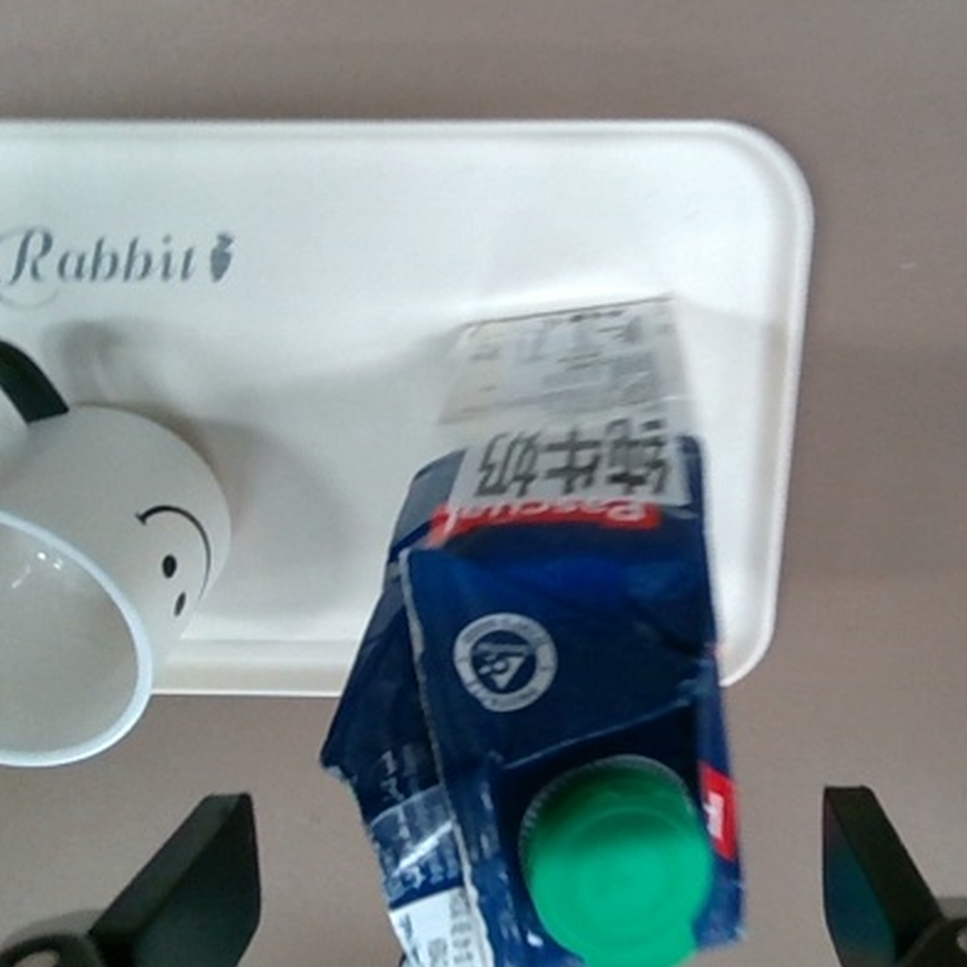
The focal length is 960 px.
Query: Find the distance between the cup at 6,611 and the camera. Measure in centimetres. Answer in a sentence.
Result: I'd say 31.2 cm.
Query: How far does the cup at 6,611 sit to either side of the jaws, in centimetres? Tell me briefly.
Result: Roughly 18.4 cm left.
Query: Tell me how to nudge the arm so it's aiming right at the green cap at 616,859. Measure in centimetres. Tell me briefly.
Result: Approximately 1.3 cm right and 0.4 cm down.
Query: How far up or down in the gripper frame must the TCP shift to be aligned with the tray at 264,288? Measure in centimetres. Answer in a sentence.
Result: Shift 9.7 cm up.
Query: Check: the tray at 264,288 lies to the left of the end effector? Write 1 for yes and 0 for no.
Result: 1
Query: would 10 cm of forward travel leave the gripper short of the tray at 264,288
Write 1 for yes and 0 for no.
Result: 1
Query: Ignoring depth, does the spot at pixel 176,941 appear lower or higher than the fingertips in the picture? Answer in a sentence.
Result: In the picture, the spot at pixel 176,941 appears lower than the fingertips.
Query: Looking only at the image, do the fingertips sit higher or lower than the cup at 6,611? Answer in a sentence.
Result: The fingertips are lower in the image.
